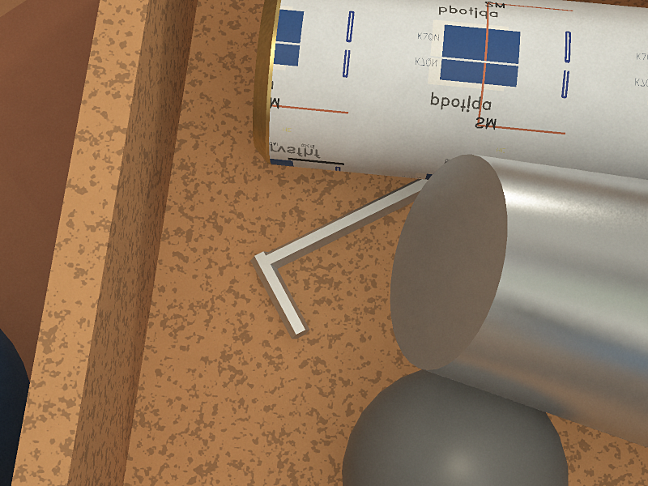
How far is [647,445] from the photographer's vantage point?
300 mm

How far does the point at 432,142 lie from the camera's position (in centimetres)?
32.9

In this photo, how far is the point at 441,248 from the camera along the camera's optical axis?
0.283 metres

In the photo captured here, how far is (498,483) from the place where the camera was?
11.28 inches

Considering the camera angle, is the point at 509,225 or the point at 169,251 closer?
the point at 509,225

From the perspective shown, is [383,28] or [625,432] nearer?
[625,432]

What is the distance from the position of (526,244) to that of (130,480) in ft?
0.463

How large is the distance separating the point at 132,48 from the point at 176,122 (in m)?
0.068

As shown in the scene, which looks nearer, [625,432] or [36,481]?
[36,481]

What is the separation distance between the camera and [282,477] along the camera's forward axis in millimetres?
341

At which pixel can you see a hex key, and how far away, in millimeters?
[317,240], 358 millimeters

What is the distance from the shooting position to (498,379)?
0.897 feet

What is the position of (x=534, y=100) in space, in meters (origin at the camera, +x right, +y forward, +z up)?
(0.055, 0.322, 0.037)

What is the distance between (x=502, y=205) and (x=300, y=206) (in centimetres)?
11.3

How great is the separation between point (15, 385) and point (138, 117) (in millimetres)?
81

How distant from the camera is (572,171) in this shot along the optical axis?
28.4 centimetres

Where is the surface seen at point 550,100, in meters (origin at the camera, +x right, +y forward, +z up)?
(0.059, 0.321, 0.037)

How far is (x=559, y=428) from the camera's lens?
34.6 centimetres
